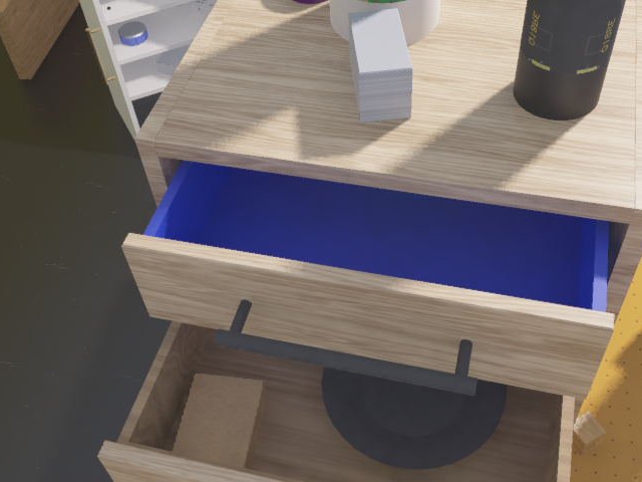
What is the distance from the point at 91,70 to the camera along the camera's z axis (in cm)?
251.9

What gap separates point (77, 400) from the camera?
1.73 metres

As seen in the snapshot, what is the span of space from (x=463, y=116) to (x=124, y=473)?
341mm

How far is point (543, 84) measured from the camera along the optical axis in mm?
516

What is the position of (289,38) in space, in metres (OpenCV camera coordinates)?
(-0.025, -0.161, 0.614)

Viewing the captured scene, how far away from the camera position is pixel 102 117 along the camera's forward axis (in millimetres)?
2362

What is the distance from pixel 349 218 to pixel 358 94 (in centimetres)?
11.9

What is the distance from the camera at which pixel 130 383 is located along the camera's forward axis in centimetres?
175.4

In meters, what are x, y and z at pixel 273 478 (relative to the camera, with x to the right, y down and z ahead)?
(-0.032, 0.159, 0.517)

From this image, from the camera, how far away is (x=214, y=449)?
0.58 m

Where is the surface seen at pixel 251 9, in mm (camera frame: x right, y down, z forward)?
(-58, -193, 644)

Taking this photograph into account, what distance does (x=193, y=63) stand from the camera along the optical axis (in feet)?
1.97

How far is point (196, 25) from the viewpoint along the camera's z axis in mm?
2384

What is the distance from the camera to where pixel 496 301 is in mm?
459
